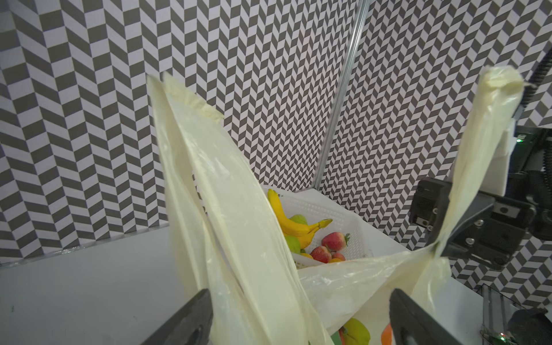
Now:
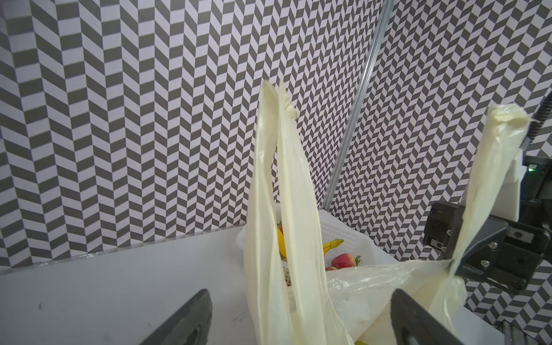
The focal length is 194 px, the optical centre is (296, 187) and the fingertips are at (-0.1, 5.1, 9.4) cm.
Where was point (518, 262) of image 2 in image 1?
[503, 238]
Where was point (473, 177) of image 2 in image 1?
[462, 152]
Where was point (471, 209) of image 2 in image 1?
[459, 187]
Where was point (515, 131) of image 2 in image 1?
[508, 98]
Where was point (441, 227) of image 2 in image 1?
[427, 205]
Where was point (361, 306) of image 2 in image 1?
[344, 302]
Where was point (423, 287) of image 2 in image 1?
[407, 272]
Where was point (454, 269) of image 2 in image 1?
[440, 251]
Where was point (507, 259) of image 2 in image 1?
[492, 235]
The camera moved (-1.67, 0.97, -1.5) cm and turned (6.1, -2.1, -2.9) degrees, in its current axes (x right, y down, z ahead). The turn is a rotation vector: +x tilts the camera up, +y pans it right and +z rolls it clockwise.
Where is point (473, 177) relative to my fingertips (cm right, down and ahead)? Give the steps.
Match in image 1: (462, 152)
Lens distortion: small, but non-square pixels can throw off triangulation
Depth by eye: about 15.6 cm
Right of the camera = (x - centre x) * depth / focal length = (473 - 296) * 15.6 / 194 = 14.2 cm
Down from the camera = (y - centre y) * depth / focal length = (177 - 187) * 15.6 / 194 = -0.8 cm
From the fingertips = (right, down, depth) - fingertips = (14.2, -0.8, 15.6) - (-0.1, 5.1, 9.4) = (14.3, -5.9, 6.2) cm
Would closing now pinch that exact spot? no
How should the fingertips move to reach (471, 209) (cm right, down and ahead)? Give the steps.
Match in image 1: (459, 187)
Lens distortion: small, but non-square pixels can throw off triangulation
Depth by eye: about 15.8 cm
Right of the camera: about 14.3 cm
Down from the camera: about 1.5 cm
From the fingertips = (right, down, depth) - fingertips = (14.3, 1.5, 15.8) - (-0.1, 5.1, 9.4) = (14.4, -3.6, 6.4) cm
Would closing now pinch that exact spot? no
